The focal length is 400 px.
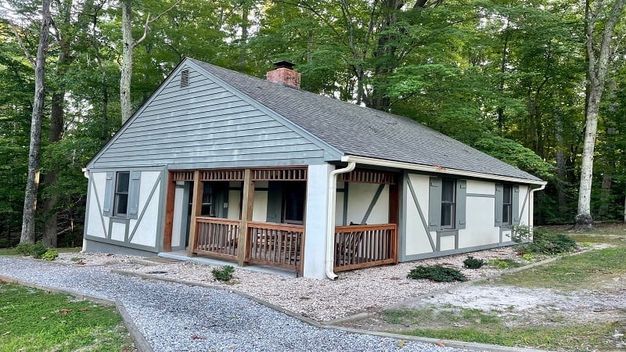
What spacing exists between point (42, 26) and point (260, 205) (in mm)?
9393

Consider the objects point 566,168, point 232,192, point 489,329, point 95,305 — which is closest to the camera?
point 489,329

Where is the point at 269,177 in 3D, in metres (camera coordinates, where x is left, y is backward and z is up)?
(0.94, -8.63, -0.03)

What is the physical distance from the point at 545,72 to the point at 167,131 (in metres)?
19.5

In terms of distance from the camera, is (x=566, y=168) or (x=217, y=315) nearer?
(x=217, y=315)

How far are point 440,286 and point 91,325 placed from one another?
5302mm

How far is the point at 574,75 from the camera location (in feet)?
69.5

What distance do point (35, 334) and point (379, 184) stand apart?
24.4ft

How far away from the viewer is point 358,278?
748cm

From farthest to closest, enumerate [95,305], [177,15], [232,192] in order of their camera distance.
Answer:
[177,15], [232,192], [95,305]

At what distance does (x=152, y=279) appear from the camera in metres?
7.35

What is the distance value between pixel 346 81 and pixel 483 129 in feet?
25.5

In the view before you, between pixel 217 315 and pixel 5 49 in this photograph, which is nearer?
pixel 217 315

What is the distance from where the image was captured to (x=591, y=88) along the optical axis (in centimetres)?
1800

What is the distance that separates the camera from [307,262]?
296 inches

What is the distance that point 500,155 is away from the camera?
1795 centimetres

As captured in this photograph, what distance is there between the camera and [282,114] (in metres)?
8.41

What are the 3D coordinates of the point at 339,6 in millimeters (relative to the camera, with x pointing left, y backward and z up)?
(-1322, -19594, 8295)

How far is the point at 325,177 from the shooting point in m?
7.49

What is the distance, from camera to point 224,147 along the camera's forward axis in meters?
9.50

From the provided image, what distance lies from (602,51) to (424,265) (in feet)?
50.1

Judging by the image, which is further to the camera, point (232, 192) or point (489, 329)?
point (232, 192)

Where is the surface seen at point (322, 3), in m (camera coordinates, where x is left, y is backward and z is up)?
(-0.47, -19.33, 8.33)
